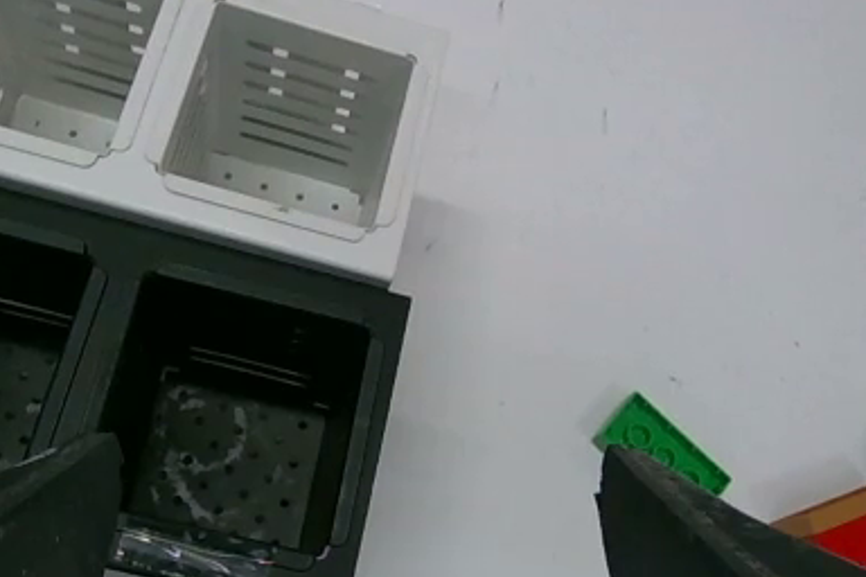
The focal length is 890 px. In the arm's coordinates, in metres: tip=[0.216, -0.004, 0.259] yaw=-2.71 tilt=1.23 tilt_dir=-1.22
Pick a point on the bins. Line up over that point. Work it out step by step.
Bins: at (131, 242)
Going straight down, the gripper lands at: (285, 551)
Offset right in the picture ≈ -0.054 m
Offset up in the picture ≈ 0.095 m
Picture right, in the arm's axes = (cos(yaw), sin(yaw)) = (cos(-2.71), sin(-2.71)) = (-0.908, -0.418)
Picture up, in the arm's axes = (-sin(yaw), cos(yaw)) = (0.418, -0.908)
Move = offset right × picture right + offset up × picture up = -0.054 × (-0.908, -0.418) + 0.095 × (0.418, -0.908) = (0.089, -0.064) m
Target = tip + move = (0.216, -0.004) + (0.089, -0.064) = (0.305, -0.068) m
Distance to move = √(0.089² + (-0.064)²) = 0.110 m
Lined up to begin with (within 0.02 m)? 0.110 ≥ 0.02, so no
